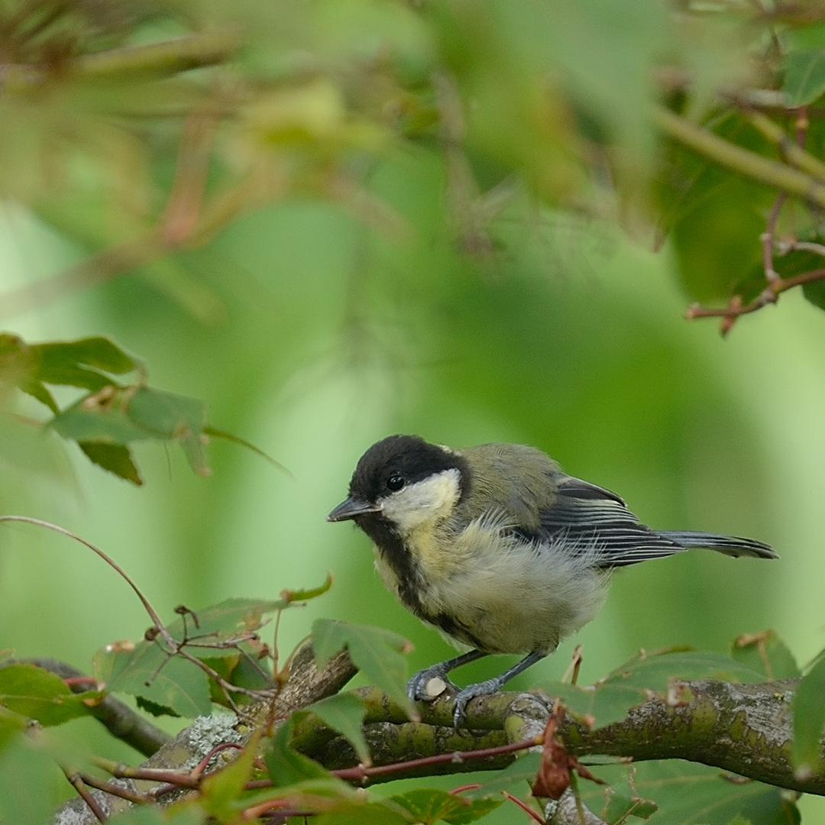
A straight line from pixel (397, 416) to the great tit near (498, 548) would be 4.7 inches long.
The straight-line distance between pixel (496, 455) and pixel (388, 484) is 1.5 inches.
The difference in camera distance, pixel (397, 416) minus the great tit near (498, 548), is 4.3 inches.
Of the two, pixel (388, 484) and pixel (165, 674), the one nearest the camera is pixel (165, 674).
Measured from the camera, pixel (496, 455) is 20.3 inches away.
